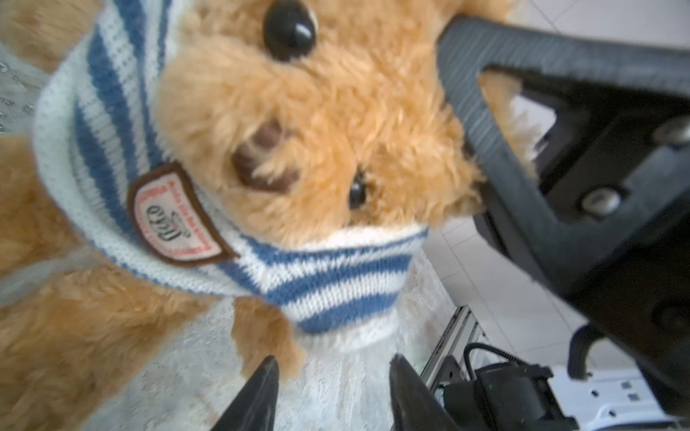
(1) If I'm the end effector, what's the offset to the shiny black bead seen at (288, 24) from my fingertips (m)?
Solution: left 0.010 m, then up 0.103 m, then forward 0.013 m
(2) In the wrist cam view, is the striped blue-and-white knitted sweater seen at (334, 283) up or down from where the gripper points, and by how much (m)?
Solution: up 0.034 m
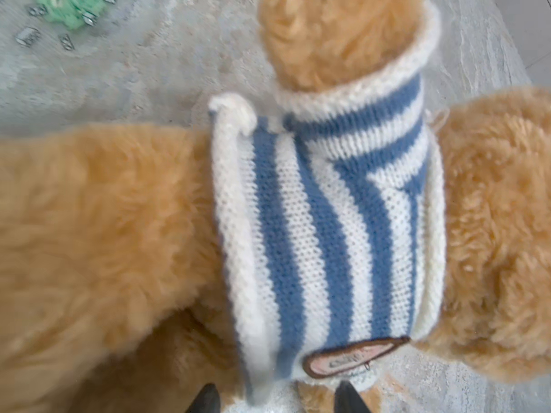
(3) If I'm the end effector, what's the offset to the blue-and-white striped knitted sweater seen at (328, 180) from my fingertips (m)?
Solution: right 0.017 m, then up 0.057 m, then forward 0.026 m
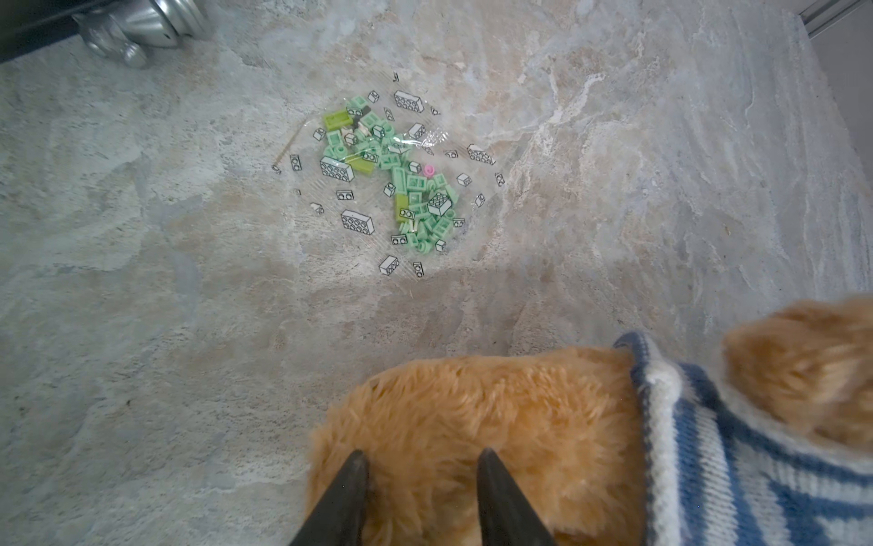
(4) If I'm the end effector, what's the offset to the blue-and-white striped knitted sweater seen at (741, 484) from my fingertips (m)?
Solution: right 0.102 m, then down 0.006 m, then back 0.002 m
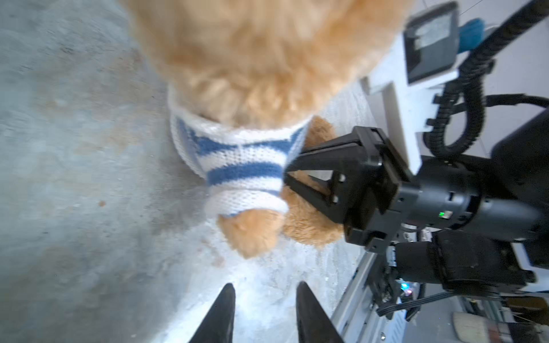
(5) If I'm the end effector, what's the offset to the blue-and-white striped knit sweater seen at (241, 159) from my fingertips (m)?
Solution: left 0.011 m, then up 0.055 m, then forward 0.029 m
